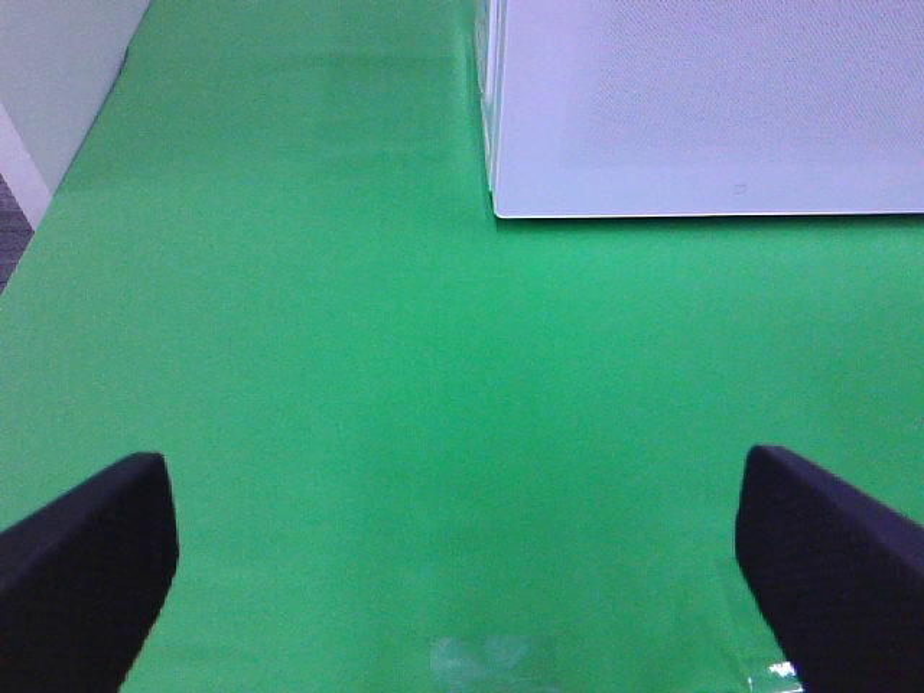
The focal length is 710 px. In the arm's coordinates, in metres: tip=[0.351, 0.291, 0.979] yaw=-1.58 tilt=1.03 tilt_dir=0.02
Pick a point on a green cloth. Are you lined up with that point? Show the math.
Green cloth: pixel (454, 433)
Where the gripper would land if lowered vertically: below the image
Gap right in the image ≈ -0.010 m
Gap up in the image ≈ 0.152 m
Image right, in the arm's axes = (cos(yaw), sin(yaw)) = (cos(-1.58), sin(-1.58)) = (-0.009, -1.000)
Image up, in the arm's axes = (-sin(yaw), cos(yaw)) = (1.000, -0.009)
Move = gap right * image right + gap up * image up = -0.010 * (-0.009, -1.000) + 0.152 * (1.000, -0.009) = (0.152, 0.009) m
Target = tip + move = (0.351, 0.291) + (0.152, 0.009) = (0.503, 0.300) m
Distance to move = sqrt(0.152^2 + 0.009^2) = 0.152 m
Lined up (within 0.02 m)? 0.152 >= 0.02, so no
